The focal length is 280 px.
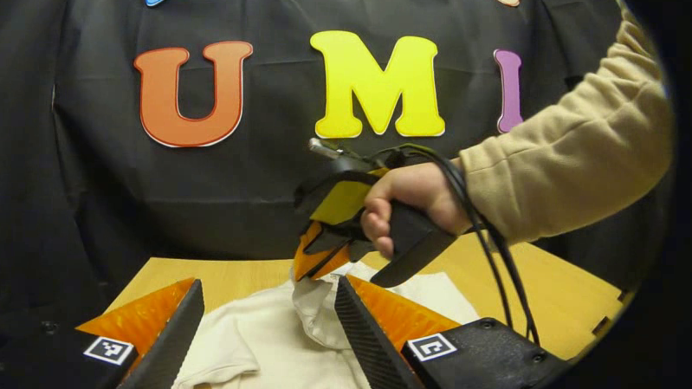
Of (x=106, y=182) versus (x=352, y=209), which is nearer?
(x=352, y=209)

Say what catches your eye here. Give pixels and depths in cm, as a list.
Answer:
- sleeve (217, 351): 31.2 cm

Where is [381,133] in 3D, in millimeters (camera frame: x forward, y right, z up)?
(660, 91, 164)

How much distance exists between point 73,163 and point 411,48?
0.977 metres

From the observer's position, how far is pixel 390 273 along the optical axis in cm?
20.5

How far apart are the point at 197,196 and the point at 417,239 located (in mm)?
569

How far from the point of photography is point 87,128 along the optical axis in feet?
1.451

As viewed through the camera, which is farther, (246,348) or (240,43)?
(240,43)

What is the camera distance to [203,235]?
624mm

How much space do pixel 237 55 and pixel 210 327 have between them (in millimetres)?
657

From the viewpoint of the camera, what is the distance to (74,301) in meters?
0.464

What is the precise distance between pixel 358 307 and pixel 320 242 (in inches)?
5.86

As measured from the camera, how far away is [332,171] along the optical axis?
20.9 centimetres

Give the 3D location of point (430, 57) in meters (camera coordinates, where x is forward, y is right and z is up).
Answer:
(0.648, 0.256, 0.402)

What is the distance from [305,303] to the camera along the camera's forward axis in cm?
31.8

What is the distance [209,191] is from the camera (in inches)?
23.47

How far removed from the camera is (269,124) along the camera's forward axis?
1.960ft

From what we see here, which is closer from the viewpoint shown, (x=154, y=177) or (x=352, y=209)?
(x=352, y=209)
